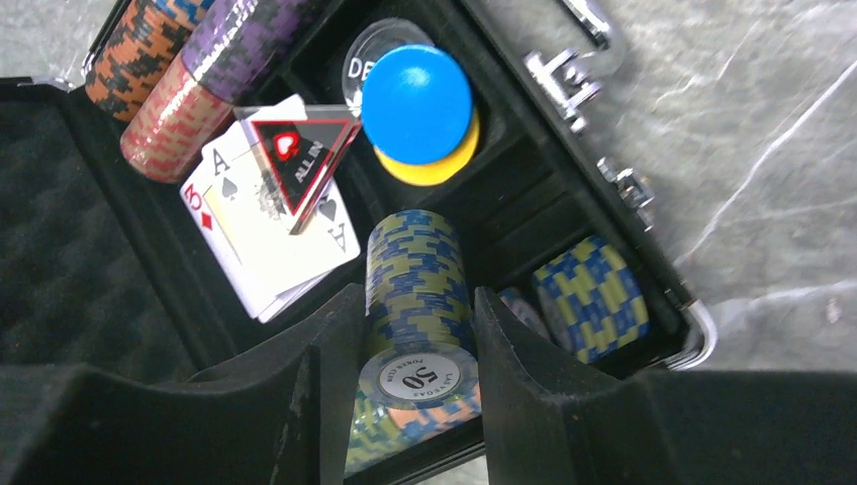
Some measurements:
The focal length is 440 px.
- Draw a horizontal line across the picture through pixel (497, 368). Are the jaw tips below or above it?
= Above
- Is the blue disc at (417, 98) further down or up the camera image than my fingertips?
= Up
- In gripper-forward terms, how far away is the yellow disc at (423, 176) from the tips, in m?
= 0.066
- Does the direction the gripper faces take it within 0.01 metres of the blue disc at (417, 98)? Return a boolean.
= False
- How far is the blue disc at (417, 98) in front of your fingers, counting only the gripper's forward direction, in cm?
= 8.2
